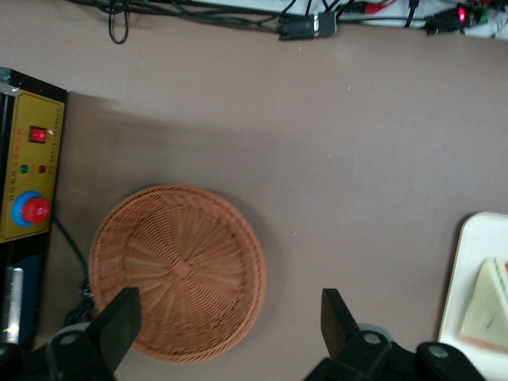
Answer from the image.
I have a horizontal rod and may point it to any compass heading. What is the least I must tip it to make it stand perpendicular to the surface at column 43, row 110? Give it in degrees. approx. 3°
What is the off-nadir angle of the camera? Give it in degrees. approx. 6°
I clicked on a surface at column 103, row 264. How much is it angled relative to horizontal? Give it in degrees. approx. 59°
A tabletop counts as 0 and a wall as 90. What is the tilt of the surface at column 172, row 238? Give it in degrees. approx. 3°
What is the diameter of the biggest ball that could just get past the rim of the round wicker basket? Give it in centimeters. approx. 27 centimetres
